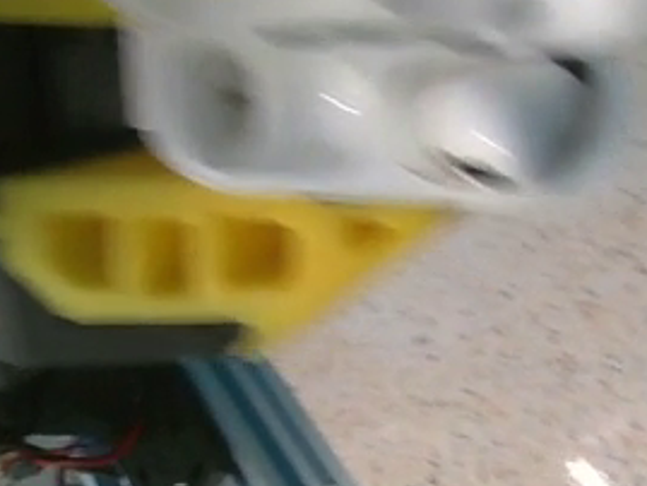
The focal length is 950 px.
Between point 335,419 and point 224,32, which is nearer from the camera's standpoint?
point 224,32

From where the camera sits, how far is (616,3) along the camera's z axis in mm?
96

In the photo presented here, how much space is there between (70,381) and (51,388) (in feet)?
0.04

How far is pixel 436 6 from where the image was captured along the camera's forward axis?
0.10 m

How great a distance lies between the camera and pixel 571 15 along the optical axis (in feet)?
0.33

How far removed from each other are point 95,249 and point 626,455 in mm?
229

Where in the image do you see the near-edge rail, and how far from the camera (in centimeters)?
(253, 448), 46.0 centimeters

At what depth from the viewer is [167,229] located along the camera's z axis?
132 millimetres

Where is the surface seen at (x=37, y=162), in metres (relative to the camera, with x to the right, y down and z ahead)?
(-0.042, -0.011, 0.145)

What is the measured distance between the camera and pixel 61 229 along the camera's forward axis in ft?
0.43

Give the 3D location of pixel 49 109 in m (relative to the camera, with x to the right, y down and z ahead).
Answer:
(-0.042, -0.020, 0.154)

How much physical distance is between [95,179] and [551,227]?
0.24 metres

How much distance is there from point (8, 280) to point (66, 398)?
1.221ft

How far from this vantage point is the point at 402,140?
0.11 m

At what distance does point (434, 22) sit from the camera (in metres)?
0.11

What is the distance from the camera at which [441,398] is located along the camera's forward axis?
37.3 centimetres

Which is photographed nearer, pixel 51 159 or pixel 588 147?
pixel 588 147

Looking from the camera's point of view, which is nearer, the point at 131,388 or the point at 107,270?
the point at 107,270
